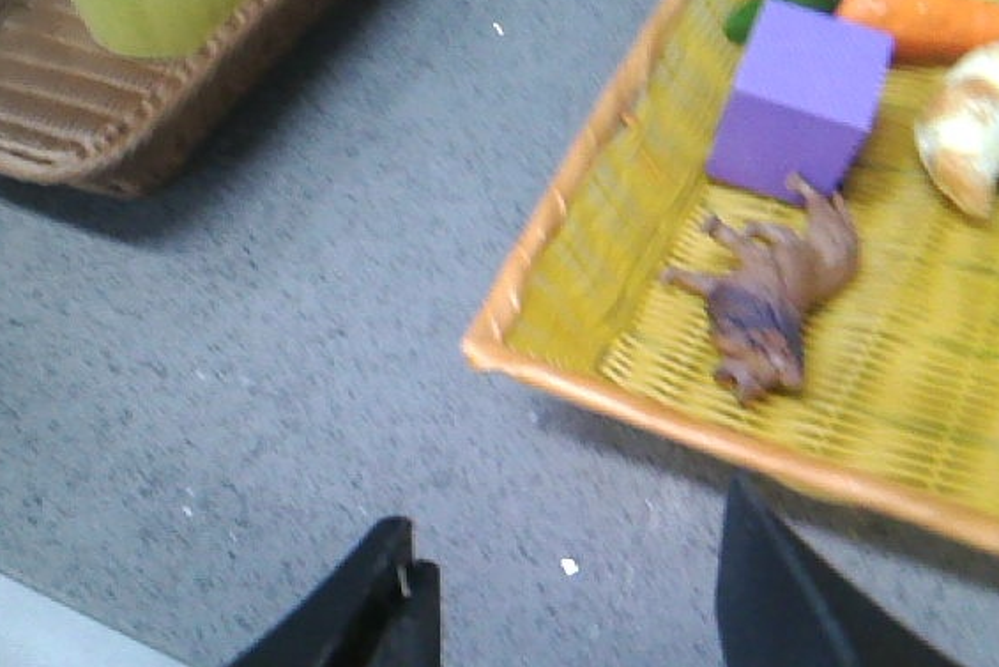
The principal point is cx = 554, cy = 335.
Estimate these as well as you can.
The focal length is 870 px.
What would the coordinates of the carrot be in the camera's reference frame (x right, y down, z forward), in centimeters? (18.7, -15.2, 43.0)
